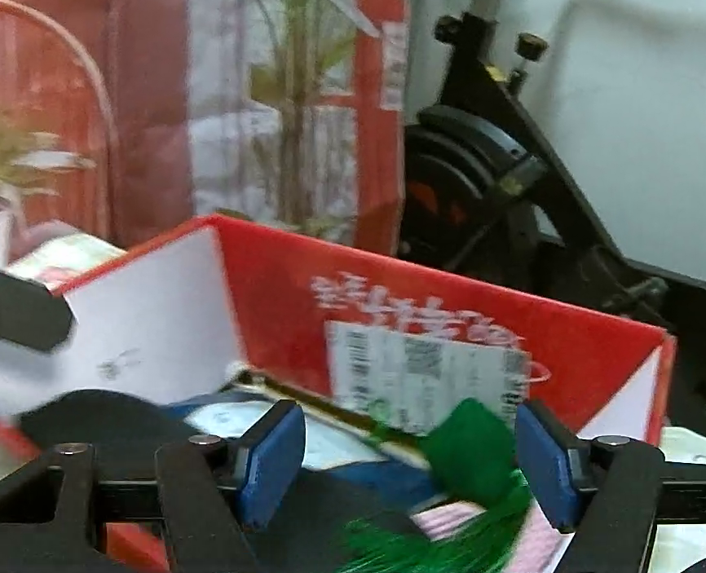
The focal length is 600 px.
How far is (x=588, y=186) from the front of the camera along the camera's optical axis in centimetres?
119.7

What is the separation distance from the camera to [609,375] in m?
0.304

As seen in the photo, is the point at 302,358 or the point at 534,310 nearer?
the point at 534,310

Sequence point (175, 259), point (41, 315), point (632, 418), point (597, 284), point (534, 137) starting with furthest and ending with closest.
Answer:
point (534, 137)
point (597, 284)
point (175, 259)
point (632, 418)
point (41, 315)

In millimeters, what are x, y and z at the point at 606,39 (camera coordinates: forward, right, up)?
(1079, 505, 500)

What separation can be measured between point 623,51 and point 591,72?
0.277 ft

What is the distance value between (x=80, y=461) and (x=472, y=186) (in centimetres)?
102.8

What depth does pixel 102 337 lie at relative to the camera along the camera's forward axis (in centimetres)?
34.0

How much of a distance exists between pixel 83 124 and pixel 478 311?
556 mm

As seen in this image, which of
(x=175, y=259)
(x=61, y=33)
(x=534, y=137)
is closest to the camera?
(x=175, y=259)

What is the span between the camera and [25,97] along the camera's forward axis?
600mm

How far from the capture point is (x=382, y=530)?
0.760 feet

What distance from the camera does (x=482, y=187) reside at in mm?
1044

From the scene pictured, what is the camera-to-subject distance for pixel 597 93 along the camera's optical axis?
1.128 meters

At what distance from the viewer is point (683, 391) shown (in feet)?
2.873

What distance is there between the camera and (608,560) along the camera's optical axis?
0.195 feet

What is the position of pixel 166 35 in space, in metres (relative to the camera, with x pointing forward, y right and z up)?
(0.695, -0.240, 0.312)

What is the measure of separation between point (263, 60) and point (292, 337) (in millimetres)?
533

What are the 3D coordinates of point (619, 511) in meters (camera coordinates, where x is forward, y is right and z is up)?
(0.070, 0.034, -0.030)

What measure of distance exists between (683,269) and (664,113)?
12.40 inches

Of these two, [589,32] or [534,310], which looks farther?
[589,32]

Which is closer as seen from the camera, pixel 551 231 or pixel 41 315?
pixel 41 315

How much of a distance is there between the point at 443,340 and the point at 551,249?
74.8 centimetres
